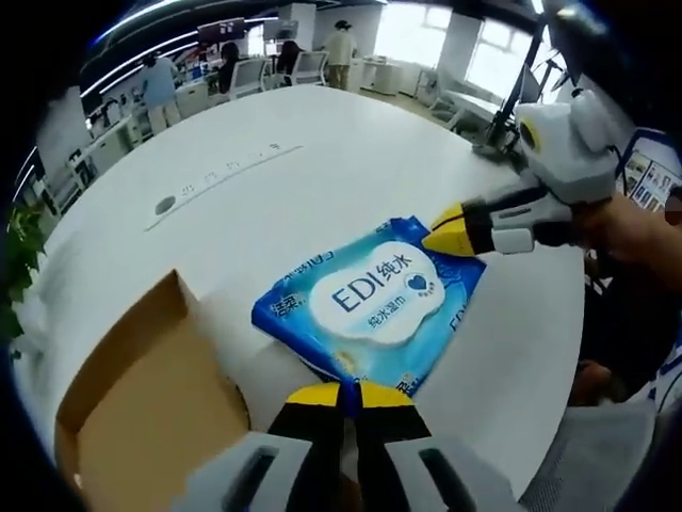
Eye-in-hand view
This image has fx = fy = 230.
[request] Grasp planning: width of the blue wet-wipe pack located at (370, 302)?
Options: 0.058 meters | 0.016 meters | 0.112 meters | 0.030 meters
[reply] 0.112 meters
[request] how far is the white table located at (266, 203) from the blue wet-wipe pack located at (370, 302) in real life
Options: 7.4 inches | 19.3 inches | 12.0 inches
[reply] 7.4 inches
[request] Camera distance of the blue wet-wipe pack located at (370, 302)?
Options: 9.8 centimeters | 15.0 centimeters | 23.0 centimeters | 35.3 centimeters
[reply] 15.0 centimeters
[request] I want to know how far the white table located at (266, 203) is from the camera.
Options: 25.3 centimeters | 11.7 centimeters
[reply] 25.3 centimeters
